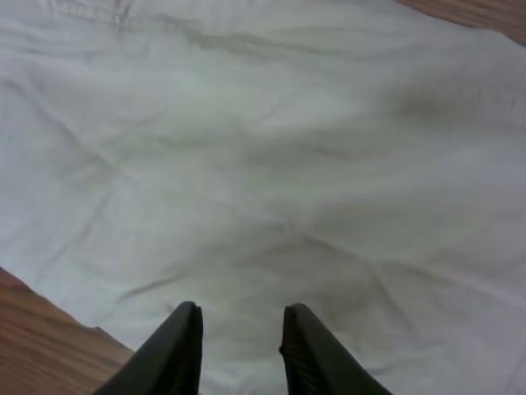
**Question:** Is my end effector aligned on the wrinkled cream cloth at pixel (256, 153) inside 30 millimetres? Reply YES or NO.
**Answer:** YES

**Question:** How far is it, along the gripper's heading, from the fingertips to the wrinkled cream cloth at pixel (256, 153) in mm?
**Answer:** 167 millimetres

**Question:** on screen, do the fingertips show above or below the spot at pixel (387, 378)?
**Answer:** above

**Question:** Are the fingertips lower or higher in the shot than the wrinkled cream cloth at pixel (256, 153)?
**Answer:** lower

